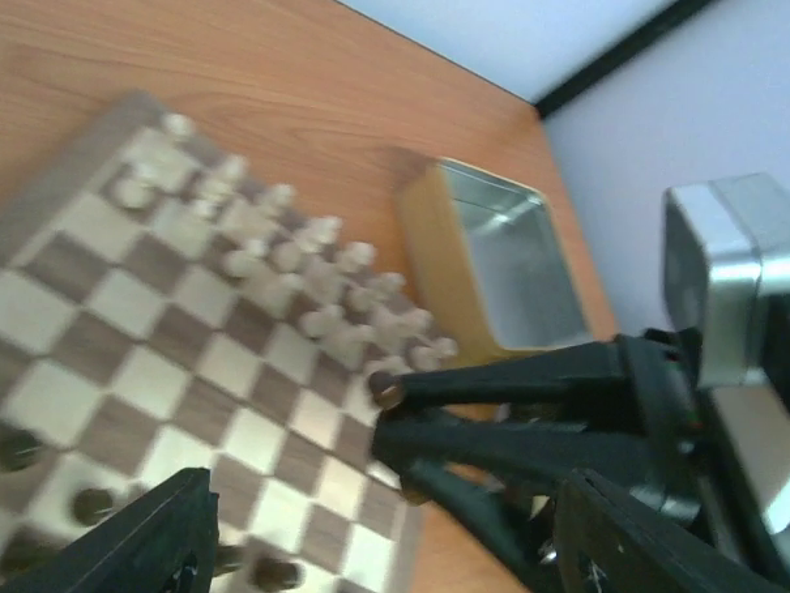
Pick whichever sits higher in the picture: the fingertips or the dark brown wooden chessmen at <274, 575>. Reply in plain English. The fingertips are higher in the picture.
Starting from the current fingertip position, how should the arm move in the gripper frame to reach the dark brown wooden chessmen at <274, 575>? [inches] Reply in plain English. Move the gripper 2.0 inches left, 5.5 inches down and 3.7 inches forward.
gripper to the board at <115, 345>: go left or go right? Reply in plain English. I'm going with left.
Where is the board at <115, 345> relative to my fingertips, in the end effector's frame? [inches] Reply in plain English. The fingertips will meet the board at <115, 345> after a gripper-frame move of 5.1 inches left, 1.7 inches down and 5.6 inches forward.
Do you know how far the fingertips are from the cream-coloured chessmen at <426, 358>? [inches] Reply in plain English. The gap is 11.1 inches.
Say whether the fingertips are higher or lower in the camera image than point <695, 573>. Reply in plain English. The fingertips are higher in the camera image.
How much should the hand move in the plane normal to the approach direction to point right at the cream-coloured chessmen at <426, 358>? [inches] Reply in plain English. The in-plane displacement from the gripper axis to the cream-coloured chessmen at <426, 358> amounts to 1.2 inches right and 4.5 inches down.
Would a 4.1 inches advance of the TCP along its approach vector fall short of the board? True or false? true
